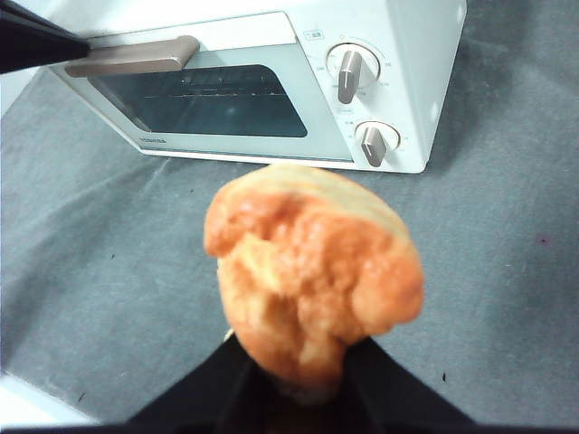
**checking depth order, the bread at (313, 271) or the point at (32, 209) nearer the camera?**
the bread at (313, 271)

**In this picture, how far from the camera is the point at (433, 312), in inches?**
12.7 inches

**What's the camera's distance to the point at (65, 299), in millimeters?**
485 millimeters

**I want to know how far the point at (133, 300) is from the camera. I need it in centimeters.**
44.6 centimeters

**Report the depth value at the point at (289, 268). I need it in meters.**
0.079 meters

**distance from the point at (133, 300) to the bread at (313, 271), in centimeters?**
41.7 centimeters

